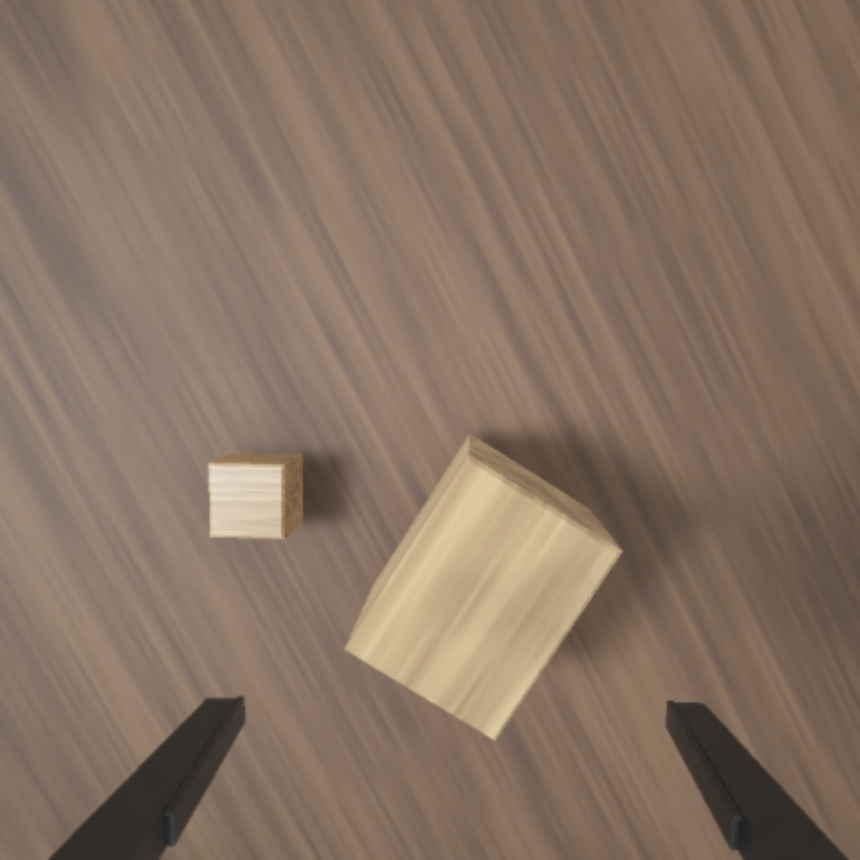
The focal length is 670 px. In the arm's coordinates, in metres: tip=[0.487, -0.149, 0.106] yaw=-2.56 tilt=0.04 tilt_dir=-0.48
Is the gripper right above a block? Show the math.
Block: pixel (482, 588)
Where the gripper would land: (462, 603)
Gap right in the picture ≈ 0.005 m
Gap up in the picture ≈ 0.004 m
Picture right, in the arm's axes = (cos(yaw), sin(yaw)) = (cos(-2.56), sin(-2.56)) = (-0.836, -0.549)
Picture up, in the arm's axes = (-sin(yaw), cos(yaw)) = (0.549, -0.836)
Move = gap right · picture right + gap up · picture up = 0.005 · (-0.836, -0.549) + 0.004 · (0.549, -0.836) = (-0.002, -0.006) m
New position = tip + move = (0.487, -0.149) + (-0.002, -0.006) = (0.485, -0.155) m
Distance to move = √((-0.002)² + (-0.006)²) = 0.006 m
Lined up (within 0.02 m)? 0.006 < 0.02, so yes
